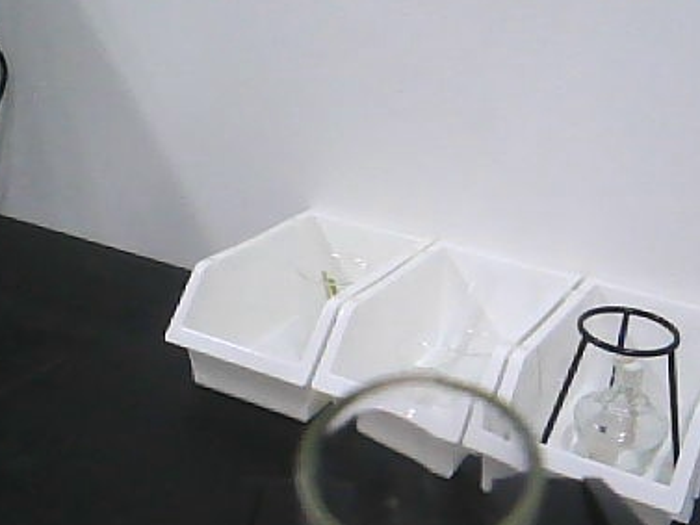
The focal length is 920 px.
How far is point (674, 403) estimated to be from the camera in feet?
2.35

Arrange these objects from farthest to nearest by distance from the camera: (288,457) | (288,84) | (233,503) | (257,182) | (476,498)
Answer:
1. (257,182)
2. (288,84)
3. (288,457)
4. (233,503)
5. (476,498)

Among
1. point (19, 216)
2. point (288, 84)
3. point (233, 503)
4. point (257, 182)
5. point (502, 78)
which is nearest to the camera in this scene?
point (233, 503)

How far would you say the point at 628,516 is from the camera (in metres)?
0.10

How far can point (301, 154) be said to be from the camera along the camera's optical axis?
1.00 metres

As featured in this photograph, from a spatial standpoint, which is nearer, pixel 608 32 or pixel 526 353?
pixel 526 353

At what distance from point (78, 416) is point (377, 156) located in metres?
0.38

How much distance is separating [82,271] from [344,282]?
0.34m

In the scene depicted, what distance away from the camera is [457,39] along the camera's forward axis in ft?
2.84

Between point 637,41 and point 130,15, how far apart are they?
57.2 cm

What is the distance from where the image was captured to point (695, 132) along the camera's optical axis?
0.78 metres

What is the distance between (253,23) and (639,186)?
0.43 metres

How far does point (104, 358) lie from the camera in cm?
93.2

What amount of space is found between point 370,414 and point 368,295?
0.71 meters

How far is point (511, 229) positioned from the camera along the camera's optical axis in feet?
2.94

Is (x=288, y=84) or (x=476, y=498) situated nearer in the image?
(x=476, y=498)

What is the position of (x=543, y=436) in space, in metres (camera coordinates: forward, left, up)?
(0.730, -0.156, -0.142)

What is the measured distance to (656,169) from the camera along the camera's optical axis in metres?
0.80

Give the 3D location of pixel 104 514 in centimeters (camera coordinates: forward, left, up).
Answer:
(70.8, 18.5, -19.2)

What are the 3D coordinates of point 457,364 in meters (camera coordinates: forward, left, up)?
(0.910, -0.108, -0.103)

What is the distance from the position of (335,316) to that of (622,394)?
25.2 cm

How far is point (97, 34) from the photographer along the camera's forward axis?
1099 mm

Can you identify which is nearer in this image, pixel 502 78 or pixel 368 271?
pixel 502 78
